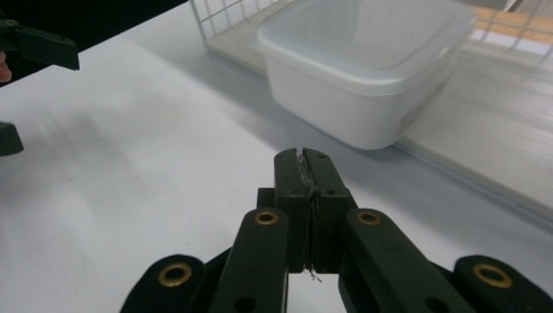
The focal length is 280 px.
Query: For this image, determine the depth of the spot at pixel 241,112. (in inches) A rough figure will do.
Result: Roughly 11 in from the viewpoint.
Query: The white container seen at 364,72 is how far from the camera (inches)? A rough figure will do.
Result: Its depth is about 6 in.
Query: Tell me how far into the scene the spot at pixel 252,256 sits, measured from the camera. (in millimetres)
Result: It's roughly 59 mm from the lens.
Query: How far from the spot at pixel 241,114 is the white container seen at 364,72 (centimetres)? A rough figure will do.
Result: Somewhere around 14 cm.
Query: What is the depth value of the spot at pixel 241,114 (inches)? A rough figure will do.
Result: Close to 11 in.
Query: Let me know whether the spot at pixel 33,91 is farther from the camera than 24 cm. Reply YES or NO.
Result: YES
